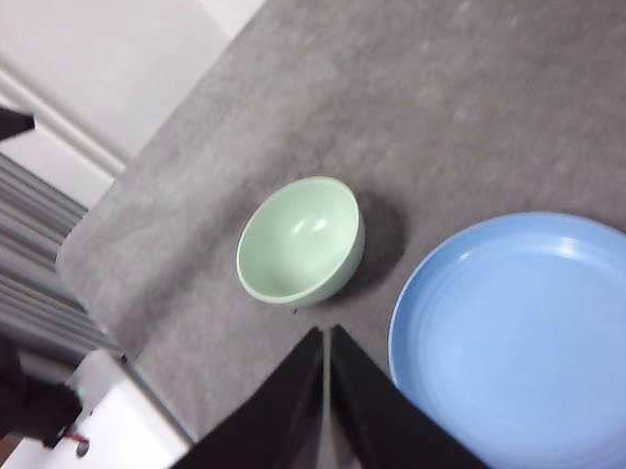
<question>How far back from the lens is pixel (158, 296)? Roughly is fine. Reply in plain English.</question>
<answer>Pixel (158, 296) is at a depth of 61 cm.</answer>
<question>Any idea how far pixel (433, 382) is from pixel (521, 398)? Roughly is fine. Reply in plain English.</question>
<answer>The distance separating pixel (433, 382) and pixel (521, 398) is roughly 6 cm.</answer>
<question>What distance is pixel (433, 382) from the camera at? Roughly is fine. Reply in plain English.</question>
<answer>The estimated depth of pixel (433, 382) from the camera is 37 cm.</answer>
